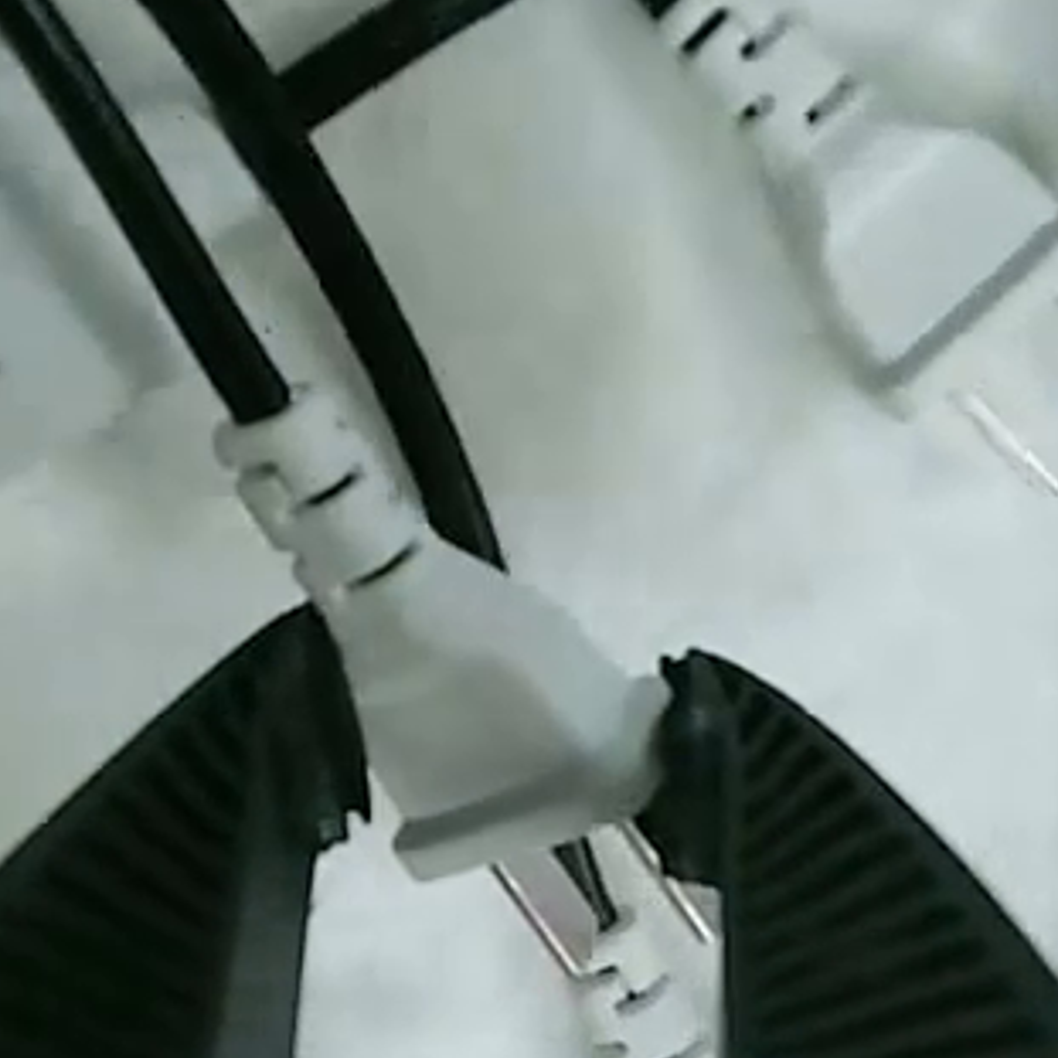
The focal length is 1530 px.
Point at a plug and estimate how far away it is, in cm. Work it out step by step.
Location: (927, 239)
Endpoints: (838, 331), (968, 131)
Span in pixels = √((968 − 838)² + (331 − 131)²) = 239 px
True span ≈ 2.0 cm
Depth = focal length × true span / span in pixels = 1530 × 2.0 / 239 = 12.8 cm
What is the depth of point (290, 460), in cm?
11.6
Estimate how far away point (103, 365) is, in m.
0.126
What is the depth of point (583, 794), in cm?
12.2
